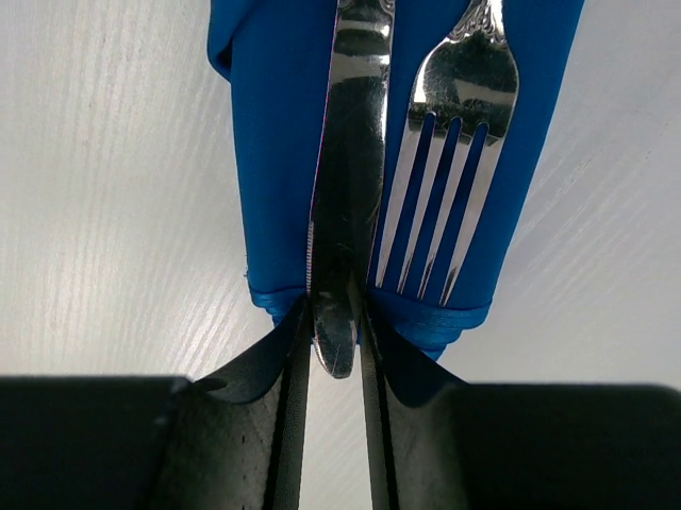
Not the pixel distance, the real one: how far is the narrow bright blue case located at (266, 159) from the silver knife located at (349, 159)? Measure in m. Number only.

0.022

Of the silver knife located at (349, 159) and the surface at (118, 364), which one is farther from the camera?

surface at (118, 364)

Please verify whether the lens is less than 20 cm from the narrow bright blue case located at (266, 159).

yes

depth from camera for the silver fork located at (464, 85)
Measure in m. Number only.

0.100

